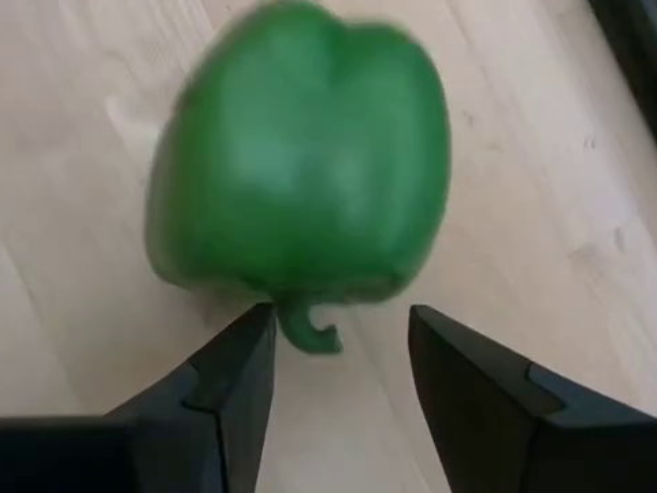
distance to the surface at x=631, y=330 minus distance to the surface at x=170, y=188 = 3.7 inches.
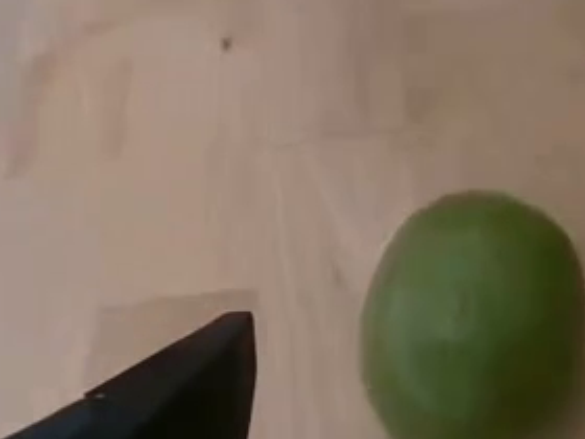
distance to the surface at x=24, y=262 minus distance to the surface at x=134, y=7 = -1.9 inches.
